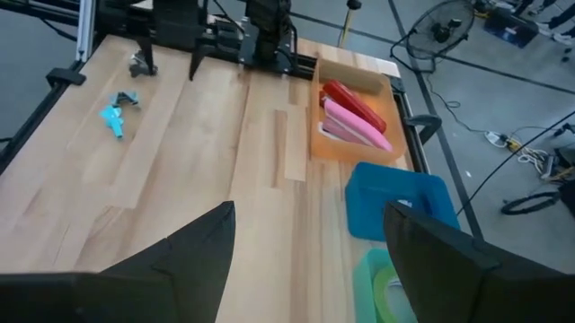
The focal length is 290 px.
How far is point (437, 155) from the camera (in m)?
2.01
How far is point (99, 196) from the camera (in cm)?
44.5
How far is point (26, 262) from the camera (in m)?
0.37
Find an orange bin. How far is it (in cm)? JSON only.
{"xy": [368, 84], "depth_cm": 73.3}
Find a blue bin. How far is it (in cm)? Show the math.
Position in the image: (380, 184)
Edge pixels: (346, 204), (448, 194)
Apparent size = √((448 − 346)² + (204 − 194)²) = 102 px
Actual size ≈ 19.8 cm
Distance from the camera = focal length × actual size / apparent size = 290 × 19.8 / 102 = 56.3 cm
